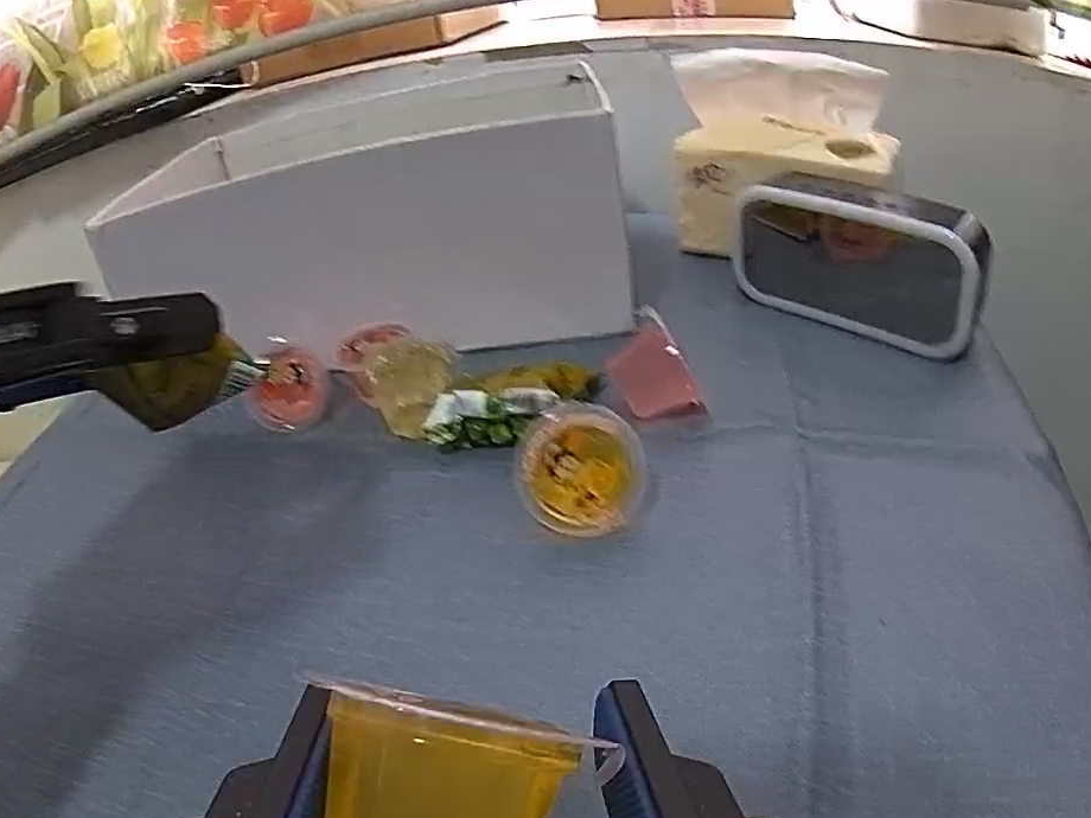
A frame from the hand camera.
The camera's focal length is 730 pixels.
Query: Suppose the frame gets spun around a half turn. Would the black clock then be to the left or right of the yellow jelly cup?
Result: Left.
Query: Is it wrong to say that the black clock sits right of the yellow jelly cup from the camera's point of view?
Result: No.
